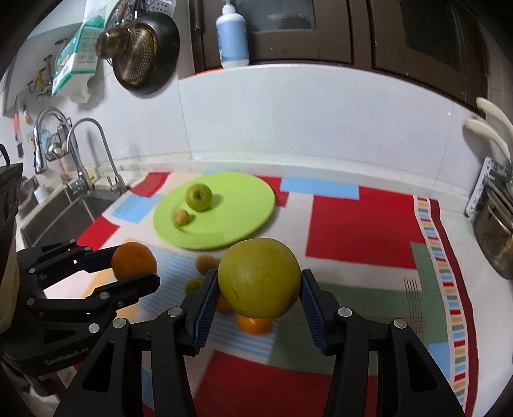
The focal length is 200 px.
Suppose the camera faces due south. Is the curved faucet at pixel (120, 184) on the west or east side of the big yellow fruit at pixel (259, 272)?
East
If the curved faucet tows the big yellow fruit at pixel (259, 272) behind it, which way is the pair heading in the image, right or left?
Left
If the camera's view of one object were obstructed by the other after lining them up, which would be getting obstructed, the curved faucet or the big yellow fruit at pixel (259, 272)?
The curved faucet
